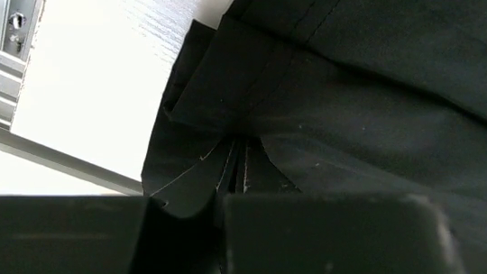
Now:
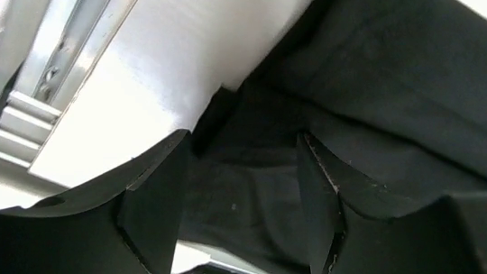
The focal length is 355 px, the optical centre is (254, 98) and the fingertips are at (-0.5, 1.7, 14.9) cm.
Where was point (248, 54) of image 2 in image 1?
out of view
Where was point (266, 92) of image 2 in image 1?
[250, 32]
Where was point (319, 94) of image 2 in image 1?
[318, 35]
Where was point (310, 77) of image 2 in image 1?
[306, 10]
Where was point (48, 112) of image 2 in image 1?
[16, 64]
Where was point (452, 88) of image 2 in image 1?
out of view
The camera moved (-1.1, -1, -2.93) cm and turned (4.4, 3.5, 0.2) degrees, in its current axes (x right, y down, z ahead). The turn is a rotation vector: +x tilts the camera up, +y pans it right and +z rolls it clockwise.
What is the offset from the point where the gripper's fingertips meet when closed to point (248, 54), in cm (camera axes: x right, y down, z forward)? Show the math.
In image 1: out of view, so can't triangulate
Depth by eye: about 13.2 cm
Right of the camera = (x - centre x) * depth / focal length = (248 - 254) * 13.2 / 355 = -0.2 cm
Down from the camera = (y - centre y) * depth / focal length = (54 - 98) * 13.2 / 355 = -1.6 cm
Offset = (right, down, depth) - fingertips = (-0.2, -1.6, 13.2) - (-0.5, 1.7, 14.9) = (0.3, -3.3, -1.7) cm
If I closed now, would that point be between the fingertips? no
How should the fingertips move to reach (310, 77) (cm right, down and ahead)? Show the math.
In image 1: (306, 10)
Lens distortion: small
Without the rotation = (306, 10) rotated by (-4.4, -3.5, -0.2) degrees = (283, 39)
Shift in y = 39 - 77 = -38 px
Pixels from centre = 39 - 98 = -59 px
Depth = (focal length * move down - pixels from centre * move ahead) / shift = (355 * (-1) - (-59) * (-2.93)) / (-38) = (-355 - 172.87) / (-38) = -527.87 / (-38) = 13.9 cm
Right of the camera = (x - centre x) * depth / focal length = (310 - 254) * 13.9 / 355 = 2.2 cm
Down from the camera = (y - centre y) * depth / focal length = (77 - 98) * 13.9 / 355 = -0.8 cm
Offset = (right, down, depth) - fingertips = (2.2, -0.8, 13.9) - (-0.5, 1.7, 14.9) = (2.7, -2.5, -1.0) cm
If I closed now, would that point be between the fingertips? no
